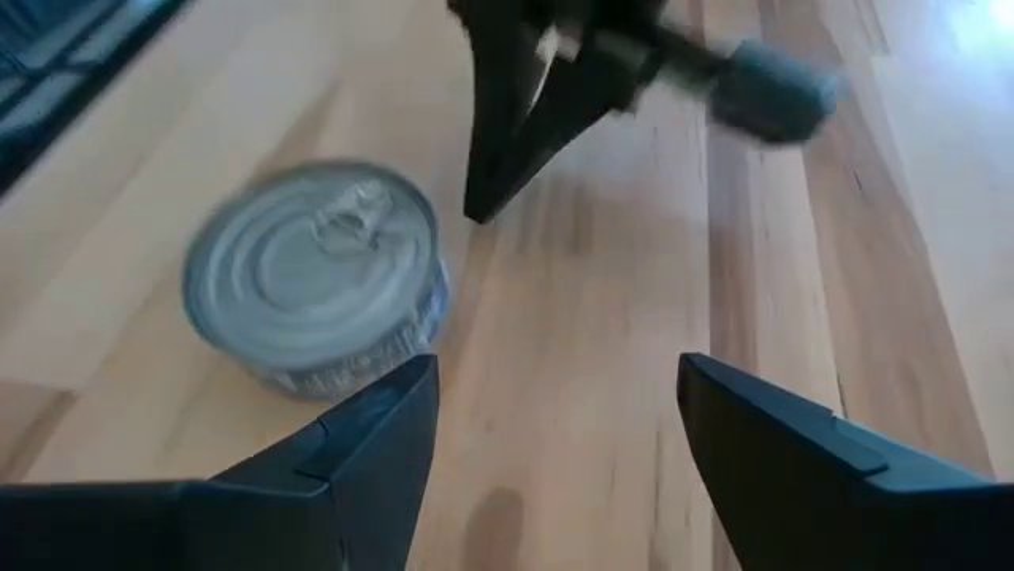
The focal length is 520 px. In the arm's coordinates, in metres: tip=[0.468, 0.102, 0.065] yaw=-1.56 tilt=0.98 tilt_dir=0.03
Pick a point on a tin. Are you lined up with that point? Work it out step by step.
Tin: pixel (309, 278)
Where the gripper would land if lowered straight down: (556, 468)
Offset right in the image ≈ -0.082 m
Offset up in the image ≈ 0.054 m
Image right, in the arm's axes = (cos(yaw), sin(yaw)) = (cos(-1.56), sin(-1.56)) = (0.011, -1.000)
Image up, in the arm's axes = (-sin(yaw), cos(yaw)) = (1.000, 0.011)
Move = offset right × image right + offset up × image up = -0.082 × (0.011, -1.000) + 0.054 × (1.000, 0.011) = (0.053, 0.083) m
New position = tip + move = (0.468, 0.102) + (0.053, 0.083) = (0.521, 0.185) m
Distance to move = √(0.053² + 0.083²) = 0.098 m
Lined up (within 0.02 m)? 0.098 ≥ 0.02, so no
